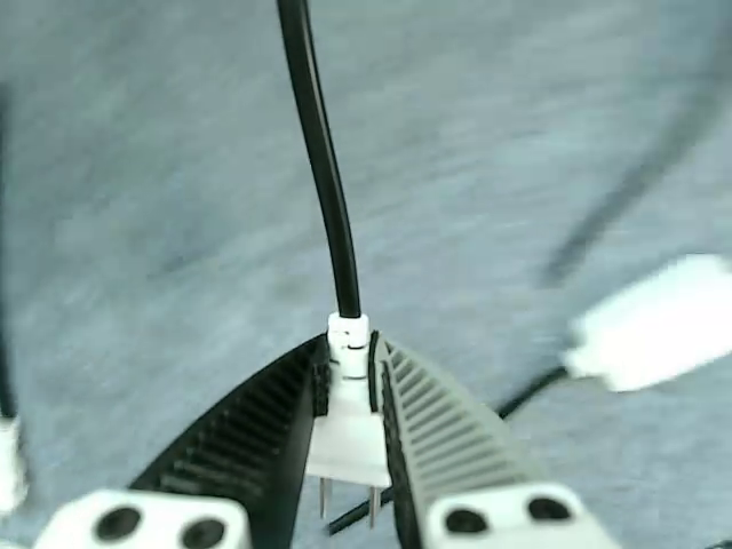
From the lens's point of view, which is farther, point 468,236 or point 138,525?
point 468,236

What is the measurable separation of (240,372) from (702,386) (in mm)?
182

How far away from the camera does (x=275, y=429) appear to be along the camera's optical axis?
0.320 ft

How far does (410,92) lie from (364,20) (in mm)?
24

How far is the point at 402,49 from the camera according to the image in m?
0.15

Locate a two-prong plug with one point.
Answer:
(345, 439)

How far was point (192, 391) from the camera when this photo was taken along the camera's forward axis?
0.21 metres

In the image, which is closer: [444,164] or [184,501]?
[184,501]

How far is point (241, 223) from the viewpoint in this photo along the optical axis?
0.18 meters

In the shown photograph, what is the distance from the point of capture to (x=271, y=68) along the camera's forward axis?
15.6cm

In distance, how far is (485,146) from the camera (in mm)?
165

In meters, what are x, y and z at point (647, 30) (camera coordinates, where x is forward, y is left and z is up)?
(0.150, -0.084, 0.069)

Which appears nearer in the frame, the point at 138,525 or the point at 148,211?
the point at 138,525

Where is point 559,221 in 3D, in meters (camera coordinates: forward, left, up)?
(0.176, -0.068, 0.016)

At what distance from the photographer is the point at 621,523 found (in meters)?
0.24

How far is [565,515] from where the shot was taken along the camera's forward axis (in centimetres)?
7.5

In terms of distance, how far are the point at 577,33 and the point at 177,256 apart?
5.71 inches

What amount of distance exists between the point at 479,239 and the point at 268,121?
8.0 cm
